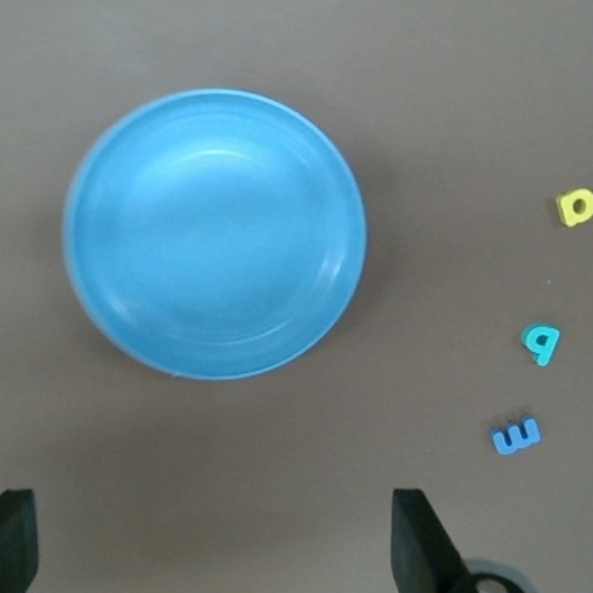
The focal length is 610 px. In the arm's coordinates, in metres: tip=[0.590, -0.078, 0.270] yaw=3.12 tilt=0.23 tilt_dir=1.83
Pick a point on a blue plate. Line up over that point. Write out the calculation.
Blue plate: at (215, 228)
Going straight down, the gripper lands at: (213, 248)
Gap right in the image ≈ 0.002 m
Gap up in the image ≈ 0.015 m
Image right, in the arm's axes = (cos(yaw), sin(yaw)) = (cos(3.12), sin(3.12)) = (-1.000, 0.022)
Image up, in the arm's axes = (-sin(yaw), cos(yaw)) = (-0.022, -1.000)
Move = gap right × image right + gap up × image up = 0.002 × (-1.000, 0.022) + 0.015 × (-0.022, -1.000) = (-0.002, -0.015) m
New position = tip + move = (0.590, -0.078) + (-0.002, -0.015) = (0.588, -0.093) m
Length of the move = √((-0.002)² + (-0.015)²) = 0.015 m
Lined up to begin with (within 0.02 m)? 0.015 < 0.02, so yes
